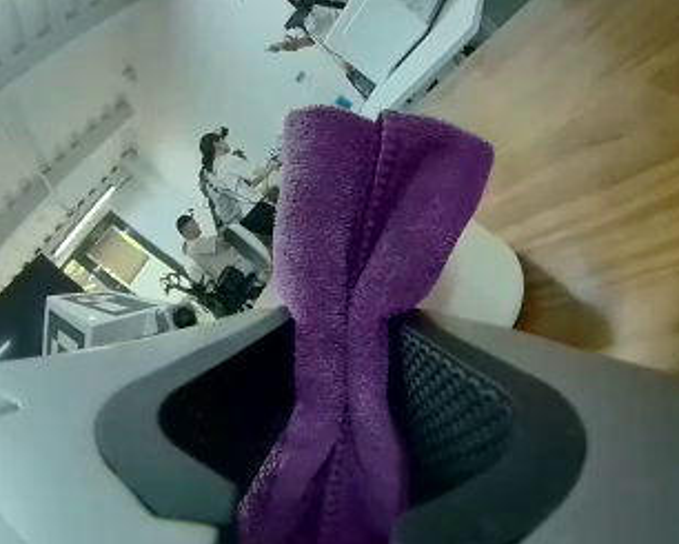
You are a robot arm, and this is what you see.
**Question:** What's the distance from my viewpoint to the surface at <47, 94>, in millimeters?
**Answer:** 2281 mm

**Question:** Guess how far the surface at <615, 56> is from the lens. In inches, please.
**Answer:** 7.1 in

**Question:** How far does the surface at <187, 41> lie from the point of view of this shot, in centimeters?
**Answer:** 231.9 cm

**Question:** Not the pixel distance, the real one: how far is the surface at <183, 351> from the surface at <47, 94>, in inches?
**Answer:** 150.2 in

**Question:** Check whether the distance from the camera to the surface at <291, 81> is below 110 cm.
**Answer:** no

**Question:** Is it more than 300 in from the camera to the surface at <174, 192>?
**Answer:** no

